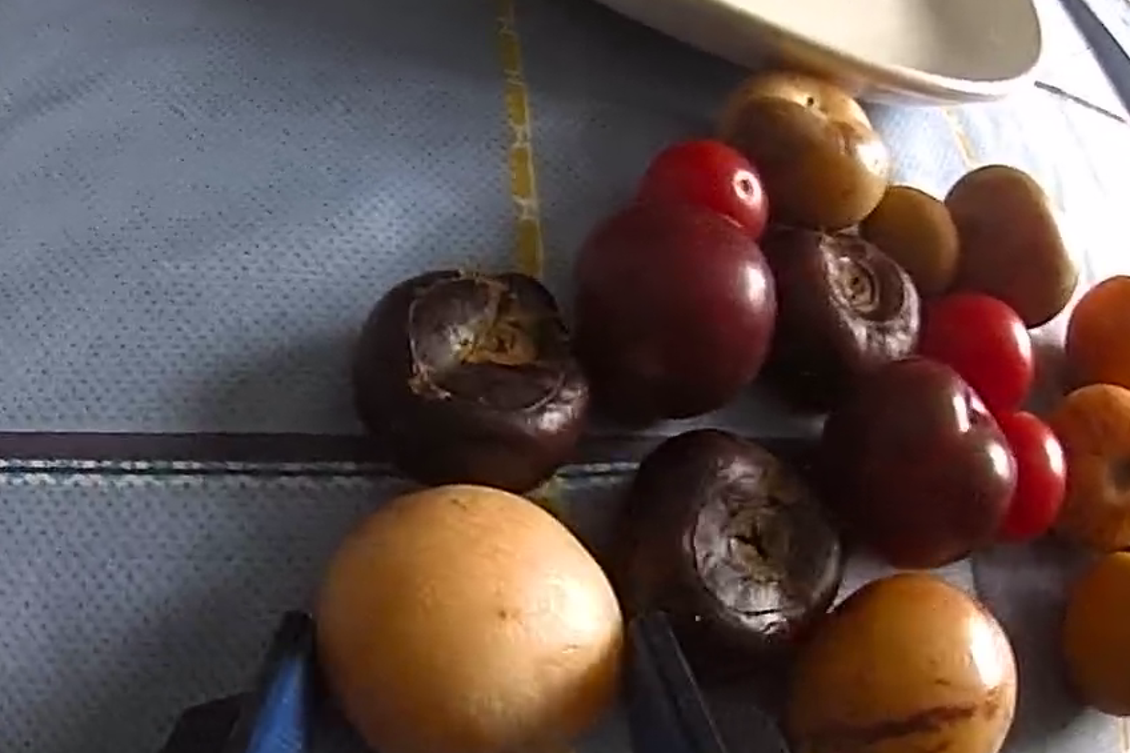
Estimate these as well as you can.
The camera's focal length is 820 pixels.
distance from camera to the tan round fruit @ (471, 628)? [cm] Number only.
10.4

Planning a pinch grasp: is the tan round fruit @ (471, 628) narrower than the 8 centimeters finger gap?
Yep

